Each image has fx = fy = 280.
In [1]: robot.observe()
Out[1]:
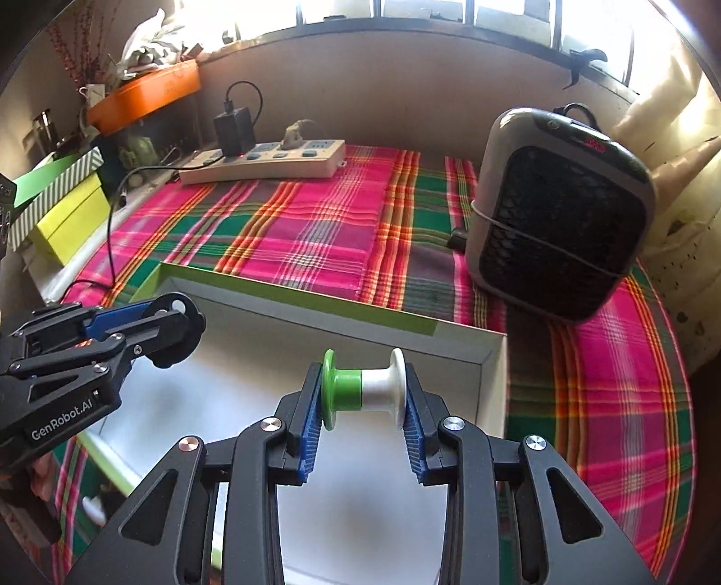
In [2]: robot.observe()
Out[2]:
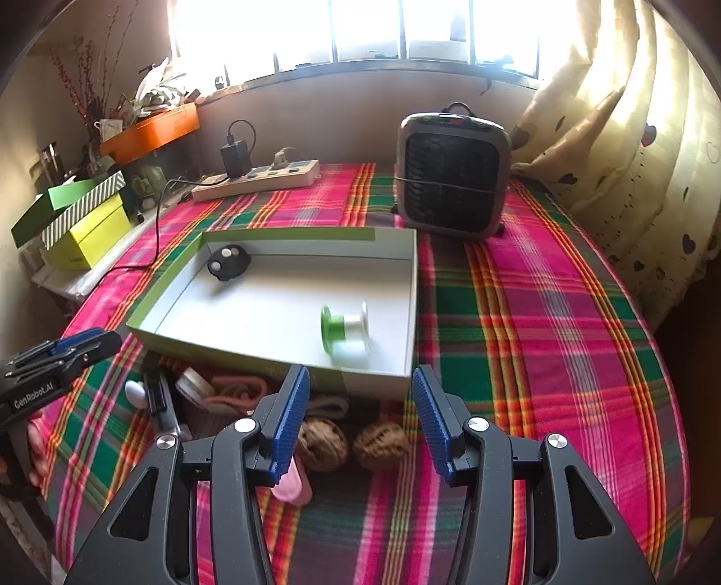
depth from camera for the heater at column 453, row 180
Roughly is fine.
9 inches.

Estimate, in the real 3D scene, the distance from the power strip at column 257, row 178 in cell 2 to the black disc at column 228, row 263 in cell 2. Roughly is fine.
10 inches.

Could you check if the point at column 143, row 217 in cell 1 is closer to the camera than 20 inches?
Yes.

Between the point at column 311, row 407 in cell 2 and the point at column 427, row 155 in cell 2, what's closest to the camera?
The point at column 311, row 407 in cell 2.

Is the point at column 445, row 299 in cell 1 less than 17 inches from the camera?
Yes.

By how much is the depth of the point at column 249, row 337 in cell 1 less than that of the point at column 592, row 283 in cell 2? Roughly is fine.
2 inches.

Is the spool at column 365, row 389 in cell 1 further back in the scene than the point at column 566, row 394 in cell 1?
No.

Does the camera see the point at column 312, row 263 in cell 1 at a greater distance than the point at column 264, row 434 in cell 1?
Yes.

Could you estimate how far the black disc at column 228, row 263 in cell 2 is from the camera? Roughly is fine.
10 inches.

